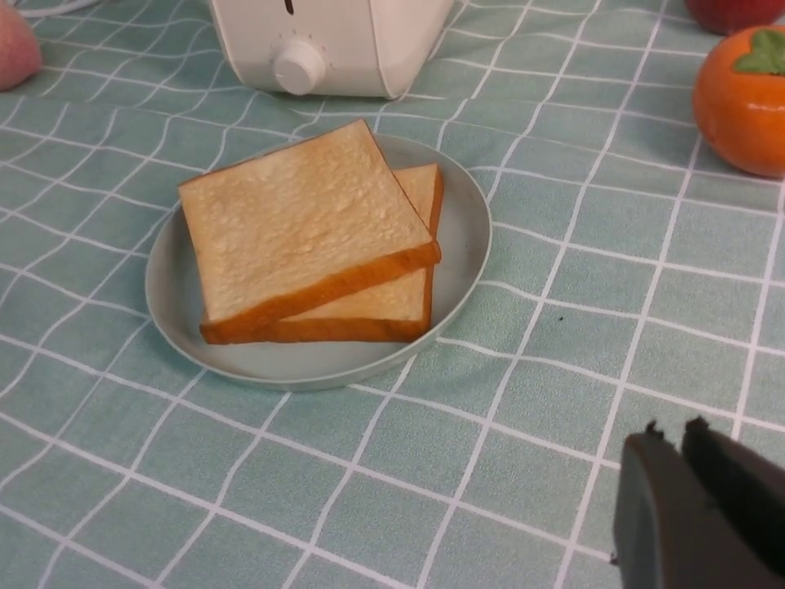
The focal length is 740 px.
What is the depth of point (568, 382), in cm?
33.2
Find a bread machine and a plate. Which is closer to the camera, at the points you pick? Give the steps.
Bread machine: pixel (342, 47), depth: about 45.8 cm
Plate: pixel (284, 366), depth: about 36.5 cm
Depths: 36.5 < 45.8
Closer: plate
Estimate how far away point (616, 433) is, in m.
0.315
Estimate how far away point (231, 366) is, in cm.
36.9
